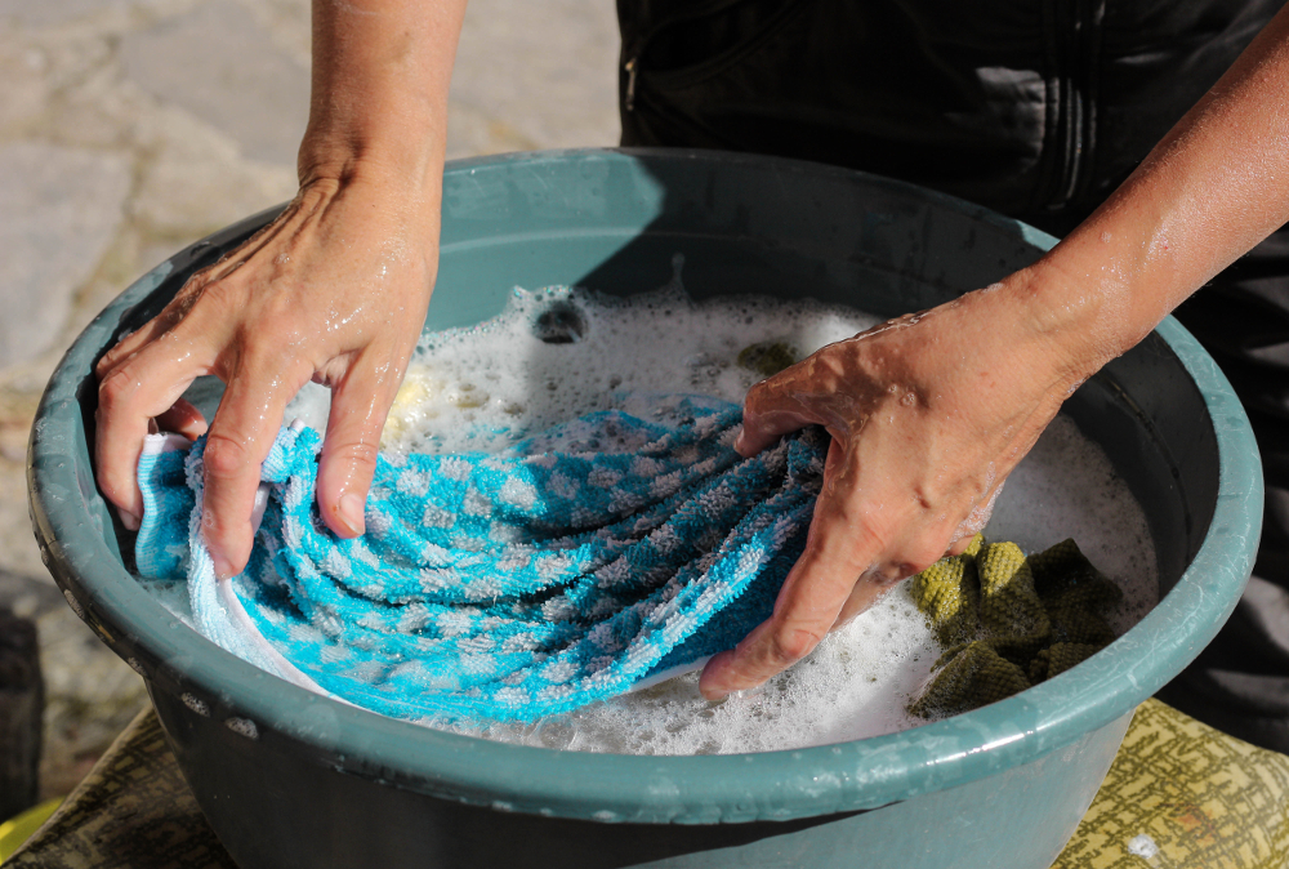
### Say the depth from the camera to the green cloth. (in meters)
0.704 m.

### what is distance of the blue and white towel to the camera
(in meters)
0.716 m.

